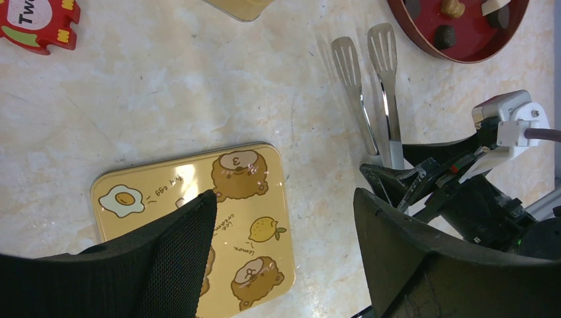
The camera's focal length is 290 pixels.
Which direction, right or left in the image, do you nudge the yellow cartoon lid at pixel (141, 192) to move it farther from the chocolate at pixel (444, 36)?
left
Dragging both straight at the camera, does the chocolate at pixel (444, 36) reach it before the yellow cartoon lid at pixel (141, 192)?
no
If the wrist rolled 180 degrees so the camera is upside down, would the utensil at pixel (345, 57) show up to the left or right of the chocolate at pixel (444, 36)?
right
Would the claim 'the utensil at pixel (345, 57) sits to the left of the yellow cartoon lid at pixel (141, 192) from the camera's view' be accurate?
no
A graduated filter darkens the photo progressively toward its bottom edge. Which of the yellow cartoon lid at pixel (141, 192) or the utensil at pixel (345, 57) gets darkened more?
the yellow cartoon lid
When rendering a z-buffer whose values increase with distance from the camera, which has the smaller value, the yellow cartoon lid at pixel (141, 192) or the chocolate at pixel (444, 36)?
the yellow cartoon lid
